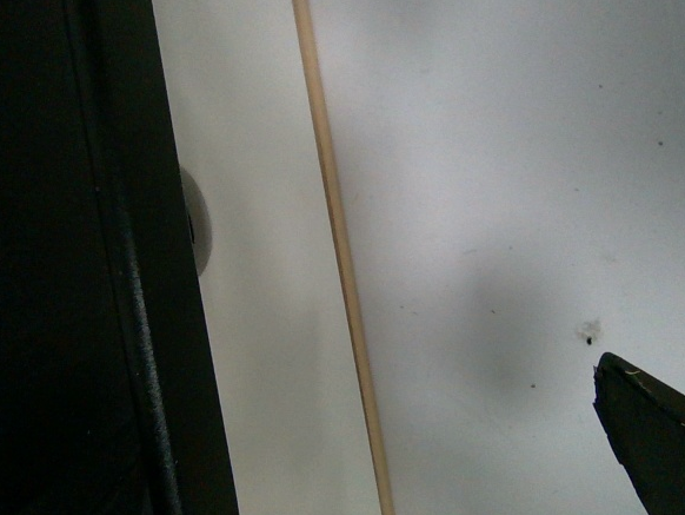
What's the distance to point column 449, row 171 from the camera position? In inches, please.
Around 8.7 inches.
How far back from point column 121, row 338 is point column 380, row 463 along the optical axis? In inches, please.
Around 6.6 inches.
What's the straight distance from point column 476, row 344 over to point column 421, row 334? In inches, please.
Around 1.1 inches.
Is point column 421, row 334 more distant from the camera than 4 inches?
Yes.
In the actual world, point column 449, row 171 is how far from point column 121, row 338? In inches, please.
Around 6.9 inches.
